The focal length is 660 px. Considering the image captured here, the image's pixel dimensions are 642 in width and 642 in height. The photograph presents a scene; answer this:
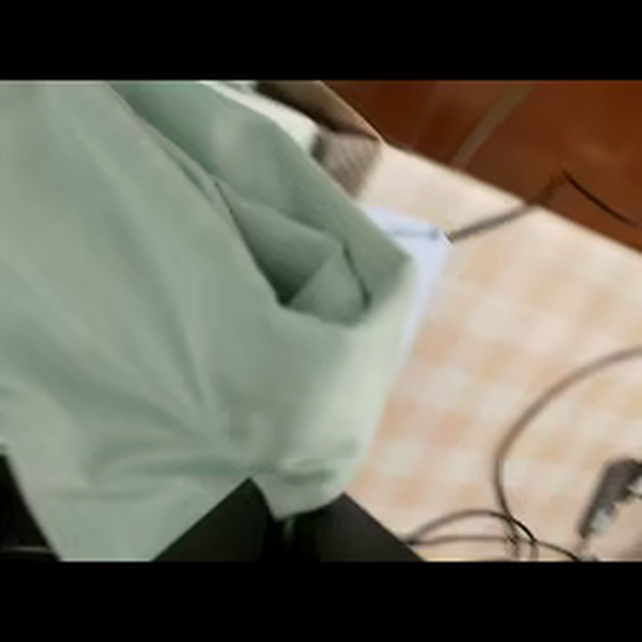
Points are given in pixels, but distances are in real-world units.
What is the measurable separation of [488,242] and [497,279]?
0.03 meters

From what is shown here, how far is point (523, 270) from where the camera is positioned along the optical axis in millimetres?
373

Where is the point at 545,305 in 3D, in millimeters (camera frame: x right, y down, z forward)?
(160, -31, 395)

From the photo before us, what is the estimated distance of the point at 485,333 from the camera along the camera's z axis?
39.0 centimetres

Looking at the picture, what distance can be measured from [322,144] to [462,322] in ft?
0.46

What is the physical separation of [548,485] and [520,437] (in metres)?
0.07

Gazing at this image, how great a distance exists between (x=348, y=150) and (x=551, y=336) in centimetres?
19.6

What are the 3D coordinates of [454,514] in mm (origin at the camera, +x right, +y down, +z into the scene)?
(128, 115, 478)

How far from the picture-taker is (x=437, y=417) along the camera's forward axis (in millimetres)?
416

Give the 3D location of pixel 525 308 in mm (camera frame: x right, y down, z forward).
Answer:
(147, -29, 390)

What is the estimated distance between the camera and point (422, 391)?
0.40 metres

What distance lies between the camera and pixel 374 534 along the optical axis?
0.15m

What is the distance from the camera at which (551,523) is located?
531 millimetres

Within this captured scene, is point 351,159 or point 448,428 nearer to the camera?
point 351,159

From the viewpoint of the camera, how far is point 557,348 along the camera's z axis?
420 mm

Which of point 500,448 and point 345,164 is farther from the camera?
point 500,448

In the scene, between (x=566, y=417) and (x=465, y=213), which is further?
(x=566, y=417)

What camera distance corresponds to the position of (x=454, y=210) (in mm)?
333

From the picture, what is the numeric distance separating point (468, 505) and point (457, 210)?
0.24 metres

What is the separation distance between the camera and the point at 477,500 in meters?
0.48

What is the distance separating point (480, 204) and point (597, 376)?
0.607 ft
